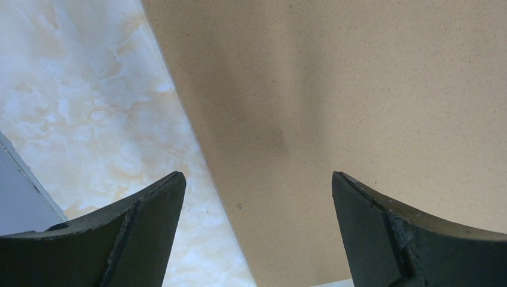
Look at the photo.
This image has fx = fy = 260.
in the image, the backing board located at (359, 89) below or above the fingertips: above
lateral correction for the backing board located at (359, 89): right
